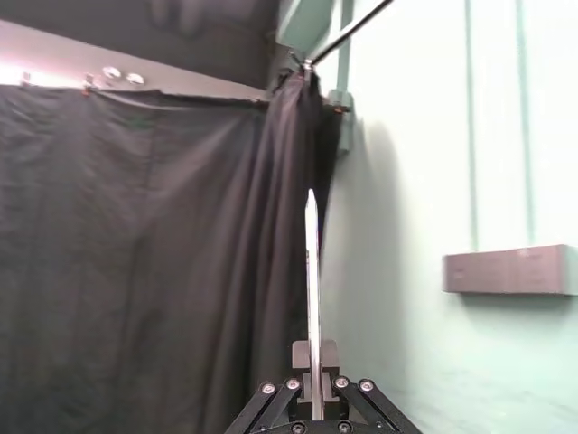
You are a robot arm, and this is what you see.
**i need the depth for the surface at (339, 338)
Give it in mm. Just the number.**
1290

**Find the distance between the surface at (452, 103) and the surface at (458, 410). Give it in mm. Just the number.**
739

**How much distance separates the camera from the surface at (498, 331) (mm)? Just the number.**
721

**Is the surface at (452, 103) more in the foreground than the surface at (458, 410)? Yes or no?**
No.

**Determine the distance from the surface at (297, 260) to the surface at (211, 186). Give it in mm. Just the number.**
458

